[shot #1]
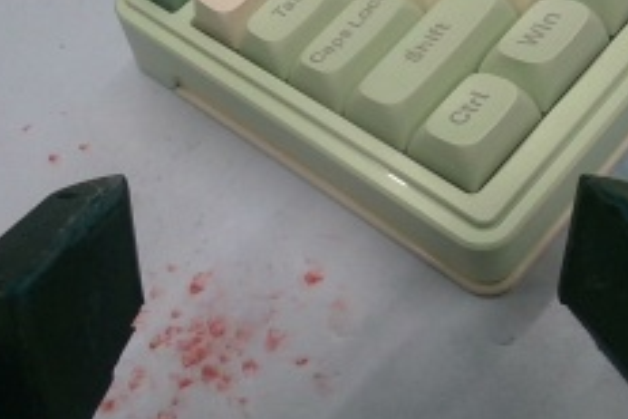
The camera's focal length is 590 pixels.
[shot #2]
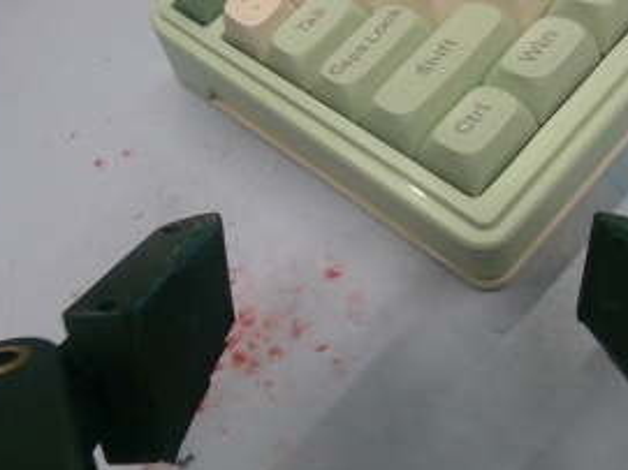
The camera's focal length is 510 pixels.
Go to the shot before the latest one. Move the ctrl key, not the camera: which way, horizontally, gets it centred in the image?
Left.
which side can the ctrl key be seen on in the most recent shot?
Right.
